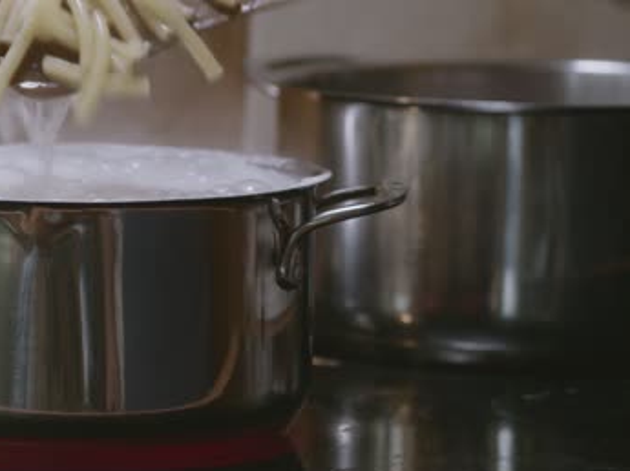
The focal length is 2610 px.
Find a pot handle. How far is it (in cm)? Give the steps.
Pixel: (336, 216)
Edge pixels: (278, 267), (400, 183)
Apparent span = √((400 - 278)² + (267 - 183)²) = 148 px
Physical span ≈ 6.9 cm
Distance = focal length · physical span / apparent span = 2610 · 6.9 / 148 = 121.7 cm
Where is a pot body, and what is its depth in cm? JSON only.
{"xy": [57, 314], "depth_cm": 116.2}
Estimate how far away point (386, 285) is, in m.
1.434
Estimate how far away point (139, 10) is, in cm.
126.8
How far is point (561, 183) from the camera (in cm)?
140.4
